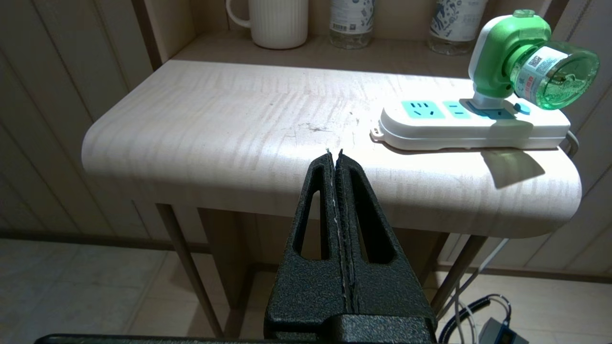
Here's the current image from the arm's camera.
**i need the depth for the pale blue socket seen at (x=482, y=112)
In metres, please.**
The pale blue socket seen at (x=482, y=112) sits about 0.287 m away.

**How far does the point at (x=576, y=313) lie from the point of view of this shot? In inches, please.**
About 39.5 in.

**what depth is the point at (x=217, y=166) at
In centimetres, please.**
Around 29.7 cm.

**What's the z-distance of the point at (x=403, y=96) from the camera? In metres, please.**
Somewhere near 0.374 m.

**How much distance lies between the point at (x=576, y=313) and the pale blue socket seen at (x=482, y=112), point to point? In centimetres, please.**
Straight line: 113.0 cm.

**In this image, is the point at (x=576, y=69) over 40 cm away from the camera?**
No.

